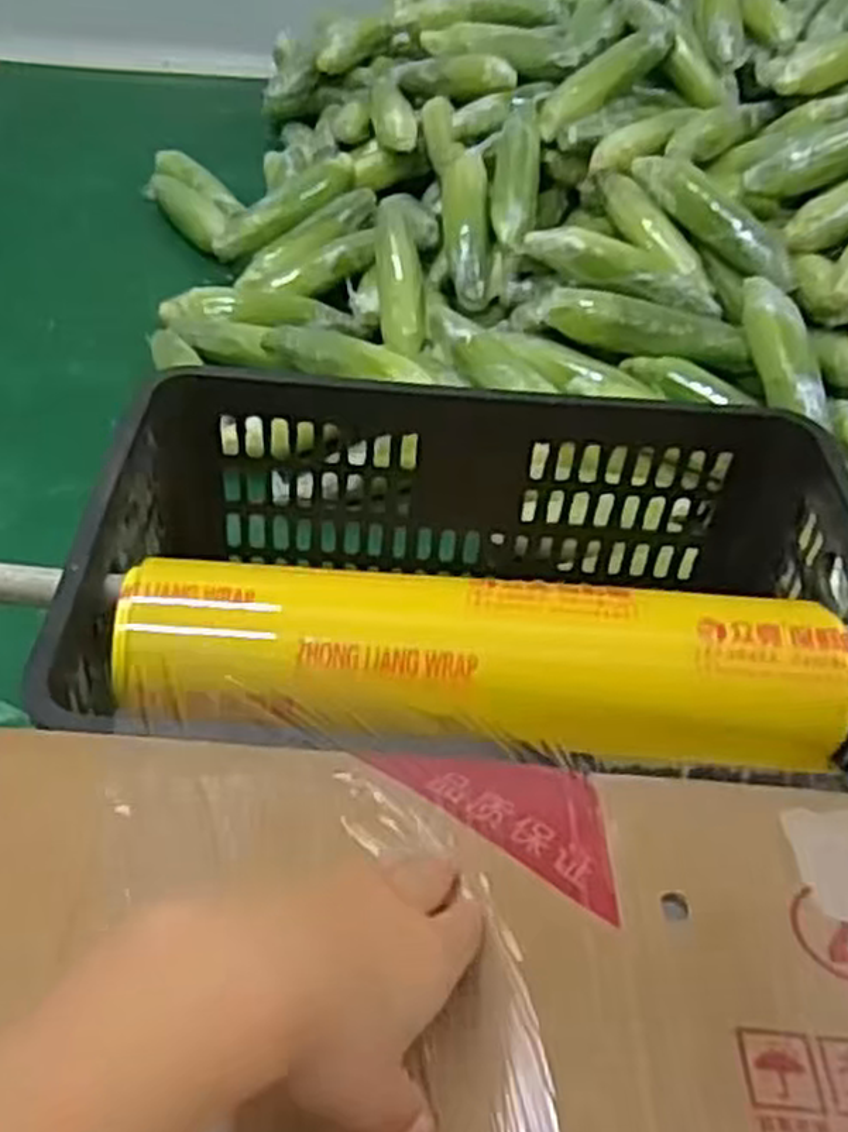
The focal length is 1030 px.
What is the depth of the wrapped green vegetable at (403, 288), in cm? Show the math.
Edges: (392, 198), (409, 358)
True span ≈ 19.1 cm
Span in the image = √((409 - 392)² + (358 - 198)²) = 161 px
Depth = focal length × true span / span in the image = 1030 × 19.1 / 161 = 122.2 cm
